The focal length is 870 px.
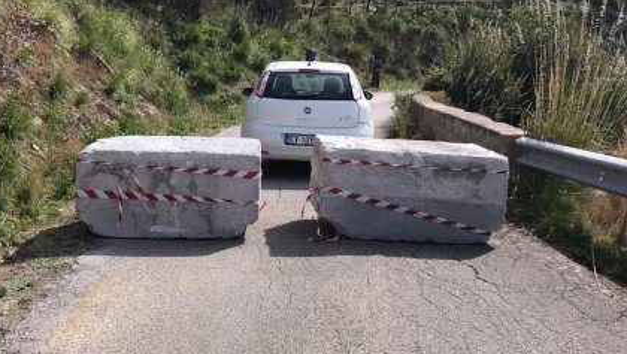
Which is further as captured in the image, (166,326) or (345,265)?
(345,265)

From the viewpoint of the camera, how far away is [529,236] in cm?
858

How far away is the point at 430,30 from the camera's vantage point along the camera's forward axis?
141 ft

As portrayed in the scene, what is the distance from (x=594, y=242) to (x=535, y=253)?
576mm

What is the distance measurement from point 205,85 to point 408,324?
57.0ft

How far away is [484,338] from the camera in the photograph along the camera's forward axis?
5.58m

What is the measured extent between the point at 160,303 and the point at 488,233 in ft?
11.3

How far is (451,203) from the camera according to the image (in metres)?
8.20

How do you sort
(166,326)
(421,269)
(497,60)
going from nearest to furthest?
(166,326) < (421,269) < (497,60)

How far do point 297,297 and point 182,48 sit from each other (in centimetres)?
1823

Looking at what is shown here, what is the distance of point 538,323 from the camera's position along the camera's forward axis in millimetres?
5911

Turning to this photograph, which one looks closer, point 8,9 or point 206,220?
point 206,220

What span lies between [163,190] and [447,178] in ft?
8.69

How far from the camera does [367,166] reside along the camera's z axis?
8.23 m

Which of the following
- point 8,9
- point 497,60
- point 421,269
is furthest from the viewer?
point 497,60

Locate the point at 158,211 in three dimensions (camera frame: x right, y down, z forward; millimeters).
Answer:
(-1438, 321, 8012)

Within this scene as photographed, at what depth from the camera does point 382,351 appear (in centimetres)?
529

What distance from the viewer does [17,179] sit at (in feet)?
29.7

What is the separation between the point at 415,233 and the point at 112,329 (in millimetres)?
3501

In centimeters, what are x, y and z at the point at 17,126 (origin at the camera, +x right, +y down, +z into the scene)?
(-345, -59, 987)

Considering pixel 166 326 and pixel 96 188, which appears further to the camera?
pixel 96 188

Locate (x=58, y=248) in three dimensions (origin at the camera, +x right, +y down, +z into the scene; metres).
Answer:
(-2.30, 0.65, 7.71)

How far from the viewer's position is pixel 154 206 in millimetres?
7992
